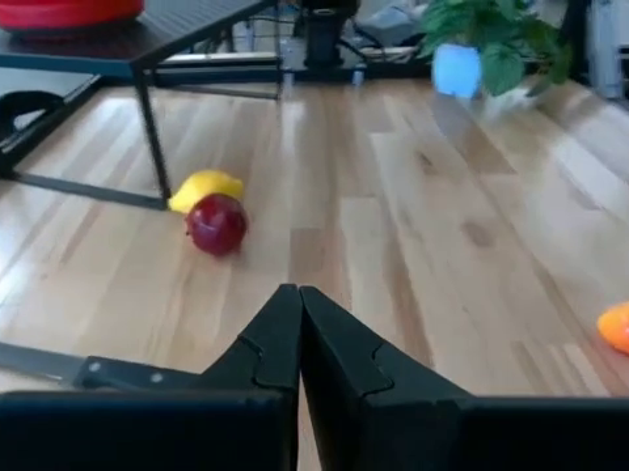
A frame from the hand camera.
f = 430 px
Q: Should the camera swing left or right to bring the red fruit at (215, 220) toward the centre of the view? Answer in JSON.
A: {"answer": "left"}
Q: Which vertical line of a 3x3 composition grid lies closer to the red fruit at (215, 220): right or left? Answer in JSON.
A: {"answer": "left"}
